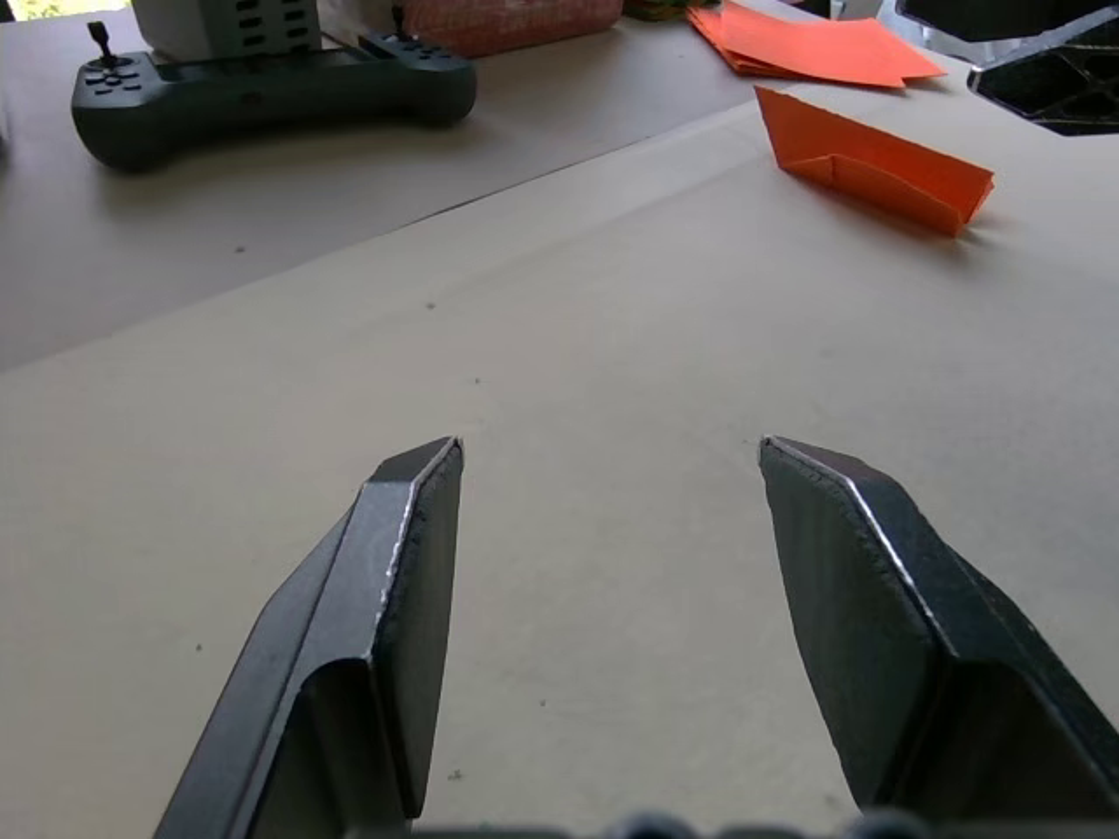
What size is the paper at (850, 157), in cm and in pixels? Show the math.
Physical span ≈ 12.6 cm
Opposite edges: (766, 126), (979, 206)
Apparent span = √((979 − 766)² + (206 − 126)²) = 228 px
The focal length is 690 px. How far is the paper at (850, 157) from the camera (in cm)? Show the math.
Depth = focal length × physical span / apparent span = 690 × 12.6 / 228 = 38.1 cm
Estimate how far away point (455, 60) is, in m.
0.394
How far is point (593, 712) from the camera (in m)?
0.174
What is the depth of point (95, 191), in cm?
35.3
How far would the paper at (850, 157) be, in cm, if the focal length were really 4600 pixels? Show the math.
Depth = focal length × physical span / apparent span = 4600 × 12.6 / 228 = 254.2 cm
